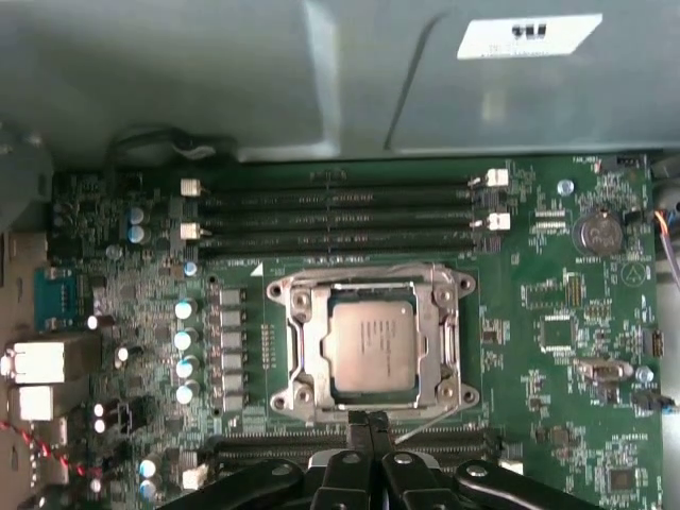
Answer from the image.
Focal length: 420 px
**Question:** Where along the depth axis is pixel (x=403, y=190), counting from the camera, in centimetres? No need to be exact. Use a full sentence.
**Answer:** Seen from the camera, pixel (x=403, y=190) lies at a depth of 21 cm.

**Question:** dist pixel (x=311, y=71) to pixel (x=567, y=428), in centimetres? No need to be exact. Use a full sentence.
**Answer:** Pixel (x=311, y=71) and pixel (x=567, y=428) are 20 cm apart.

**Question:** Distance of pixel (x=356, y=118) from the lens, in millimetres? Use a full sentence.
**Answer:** Pixel (x=356, y=118) sits 159 mm from the camera.

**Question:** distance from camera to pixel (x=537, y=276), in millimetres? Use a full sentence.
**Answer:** Pixel (x=537, y=276) has a depth from the camera of 209 mm.

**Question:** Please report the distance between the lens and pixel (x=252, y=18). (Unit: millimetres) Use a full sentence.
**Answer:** Pixel (x=252, y=18) appears at a camera distance of 99 mm.

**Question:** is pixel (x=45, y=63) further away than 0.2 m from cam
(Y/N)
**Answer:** N

